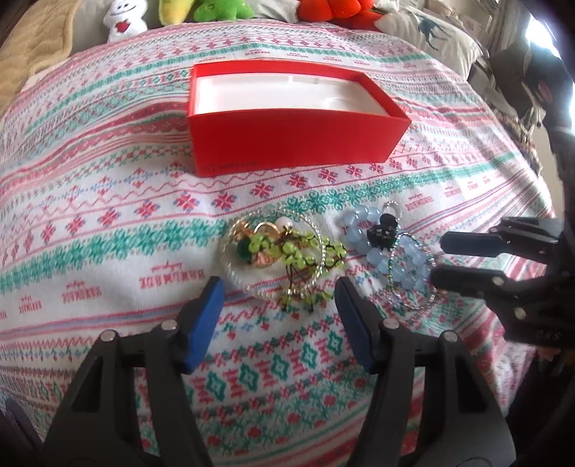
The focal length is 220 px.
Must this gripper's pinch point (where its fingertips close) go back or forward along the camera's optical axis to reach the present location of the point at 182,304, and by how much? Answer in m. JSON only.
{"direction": "back", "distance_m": 0.022}

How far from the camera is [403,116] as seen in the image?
6.22 inches

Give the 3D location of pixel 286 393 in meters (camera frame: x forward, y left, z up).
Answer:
(0.093, -0.004, -0.088)

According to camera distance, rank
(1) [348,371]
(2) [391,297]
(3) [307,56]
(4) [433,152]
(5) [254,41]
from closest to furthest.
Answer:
(1) [348,371] → (2) [391,297] → (4) [433,152] → (5) [254,41] → (3) [307,56]

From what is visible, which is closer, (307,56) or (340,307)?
(340,307)

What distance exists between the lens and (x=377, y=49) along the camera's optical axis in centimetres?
34.6

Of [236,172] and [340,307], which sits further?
[236,172]

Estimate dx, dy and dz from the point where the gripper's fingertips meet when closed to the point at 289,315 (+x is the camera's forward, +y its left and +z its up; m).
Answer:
(-0.012, -0.007, -0.015)

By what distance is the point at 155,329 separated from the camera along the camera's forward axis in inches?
2.72

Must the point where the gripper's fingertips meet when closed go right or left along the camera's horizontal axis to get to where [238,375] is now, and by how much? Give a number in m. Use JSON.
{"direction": "left", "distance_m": 0.020}

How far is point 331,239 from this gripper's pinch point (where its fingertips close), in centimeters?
4.8

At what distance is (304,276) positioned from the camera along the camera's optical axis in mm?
131

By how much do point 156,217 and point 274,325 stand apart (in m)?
0.10

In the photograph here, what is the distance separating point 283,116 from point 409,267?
0.14 metres

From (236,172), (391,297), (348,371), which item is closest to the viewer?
(348,371)

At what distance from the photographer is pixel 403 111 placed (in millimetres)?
156

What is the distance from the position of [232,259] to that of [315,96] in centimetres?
15.8

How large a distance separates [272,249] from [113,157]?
6.00 inches

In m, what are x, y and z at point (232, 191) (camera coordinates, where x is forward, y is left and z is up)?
(0.158, 0.033, 0.026)

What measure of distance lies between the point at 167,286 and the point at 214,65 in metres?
0.18

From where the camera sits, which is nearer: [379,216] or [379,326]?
[379,326]

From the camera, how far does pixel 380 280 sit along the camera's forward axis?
135 millimetres

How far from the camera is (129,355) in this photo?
0.188 feet

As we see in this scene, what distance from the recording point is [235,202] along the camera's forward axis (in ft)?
0.50

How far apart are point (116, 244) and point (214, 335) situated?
0.08 m

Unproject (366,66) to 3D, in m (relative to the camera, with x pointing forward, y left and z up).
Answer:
(0.327, -0.175, 0.317)

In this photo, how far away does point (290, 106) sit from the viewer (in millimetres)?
162
